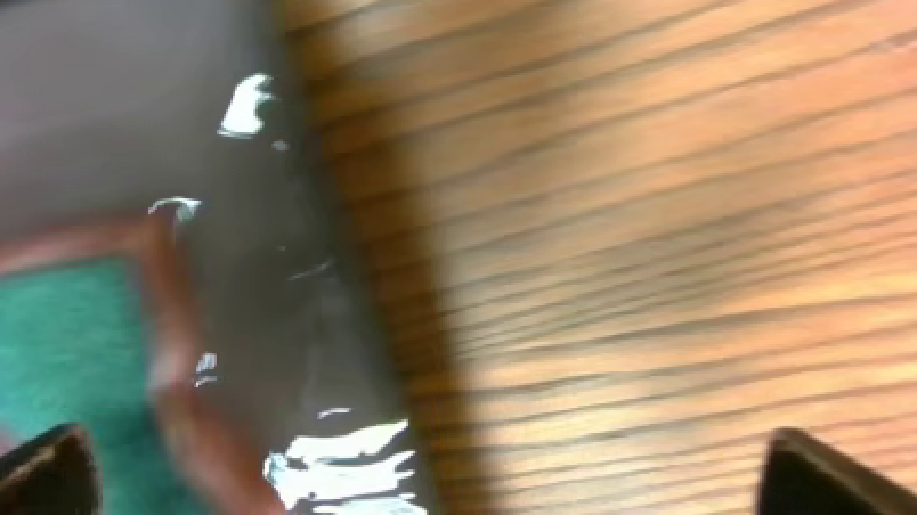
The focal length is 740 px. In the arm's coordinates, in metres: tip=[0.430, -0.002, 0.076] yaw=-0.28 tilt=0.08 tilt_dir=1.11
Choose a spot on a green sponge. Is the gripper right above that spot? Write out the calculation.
Green sponge: at (23, 342)
Spot straight below the gripper: (421, 227)
Gap right in the image ≈ -0.080 m
Gap up in the image ≈ -0.012 m
Image right, in the arm's axes = (cos(yaw), sin(yaw)) = (cos(-0.28), sin(-0.28)) = (0.961, -0.276)
Image up, in the arm's axes = (-sin(yaw), cos(yaw)) = (0.276, 0.961)
Move = gap right × image right + gap up × image up = -0.080 × (0.961, -0.276) + (-0.012) × (0.276, 0.961) = (-0.080, 0.011) m
New position = tip + move = (0.430, -0.002) + (-0.080, 0.011) = (0.350, 0.009) m
Length of the move = √((-0.080)² + 0.011²) = 0.081 m
Lined up (within 0.02 m)? 0.081 ≥ 0.02, so no
